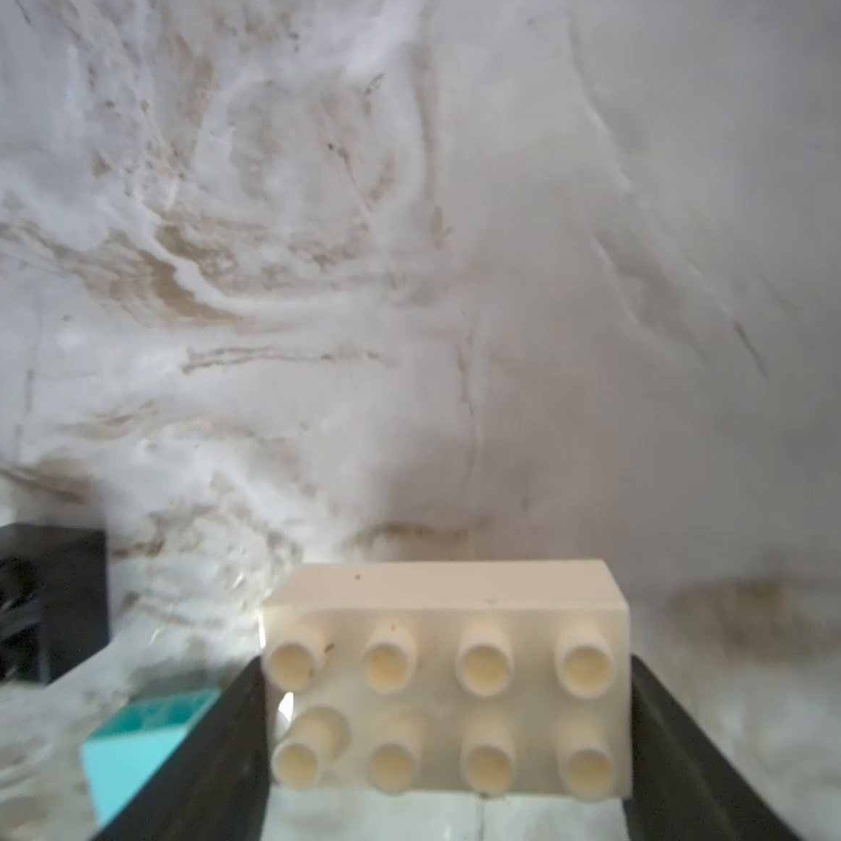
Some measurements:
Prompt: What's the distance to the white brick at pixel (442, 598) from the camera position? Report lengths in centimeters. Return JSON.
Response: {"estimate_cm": 8.4}

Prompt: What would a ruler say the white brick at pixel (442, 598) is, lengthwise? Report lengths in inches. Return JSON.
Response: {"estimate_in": 2.4}

